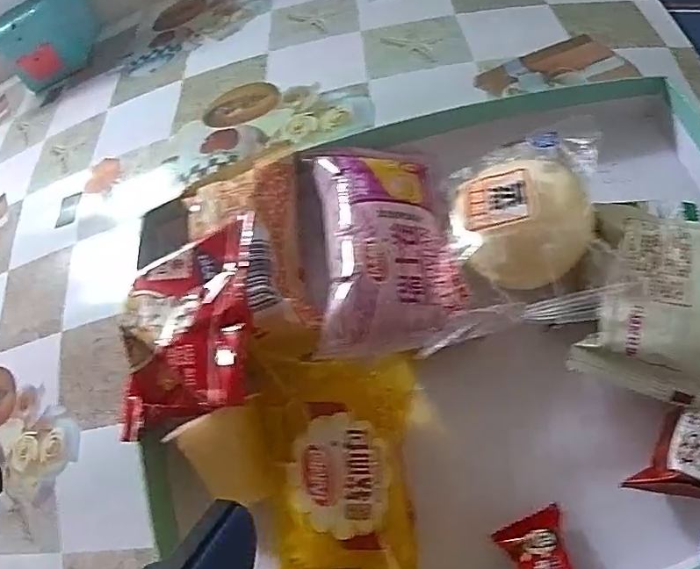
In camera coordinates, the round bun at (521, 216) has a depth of 19 centimeters.
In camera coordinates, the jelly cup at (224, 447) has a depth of 19 centimeters.
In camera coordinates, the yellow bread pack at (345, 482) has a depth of 17 centimeters.
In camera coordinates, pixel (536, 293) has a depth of 19 centimeters.
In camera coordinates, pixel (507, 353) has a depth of 22 centimeters.
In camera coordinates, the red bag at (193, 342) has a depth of 17 centimeters.
